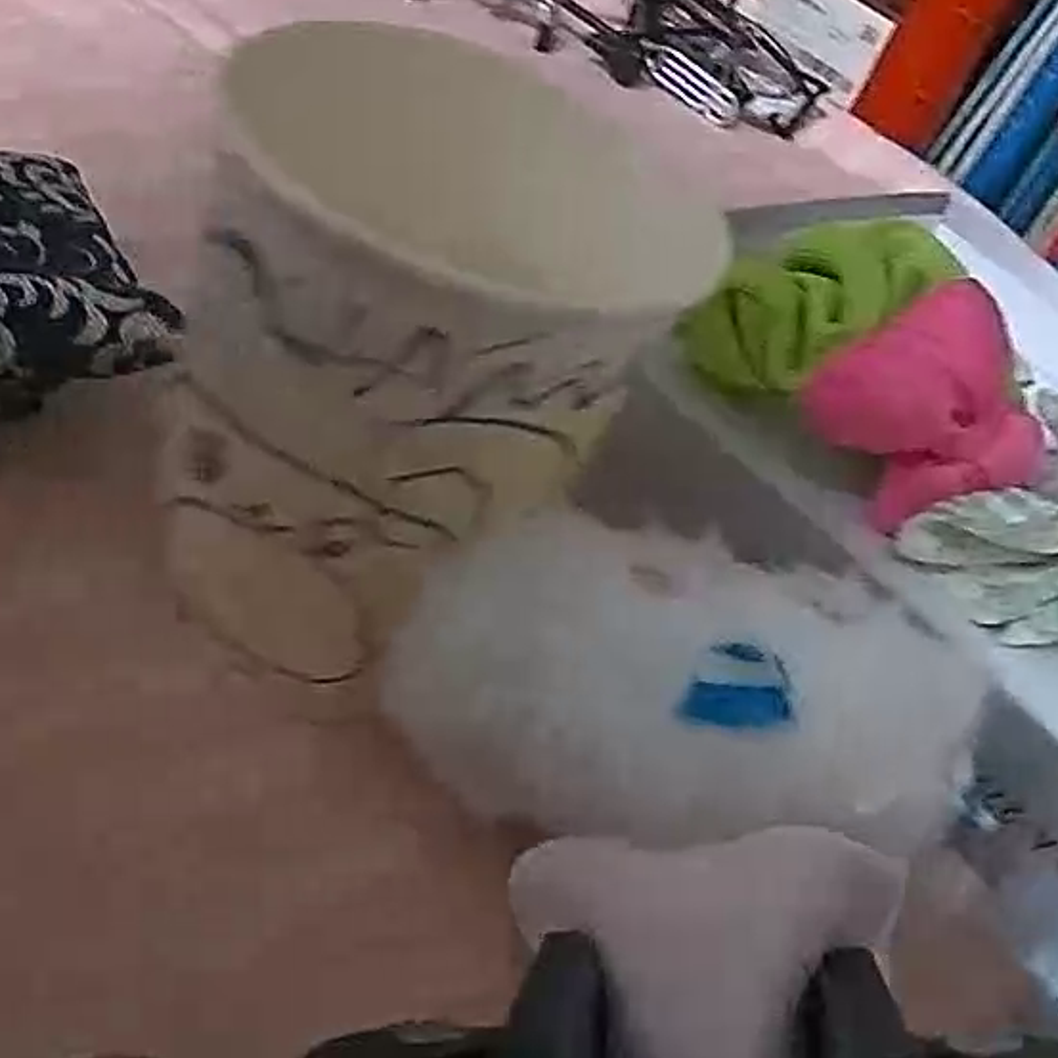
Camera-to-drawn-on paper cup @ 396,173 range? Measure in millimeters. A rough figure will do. 201mm
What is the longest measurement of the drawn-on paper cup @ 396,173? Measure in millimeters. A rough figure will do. 95mm
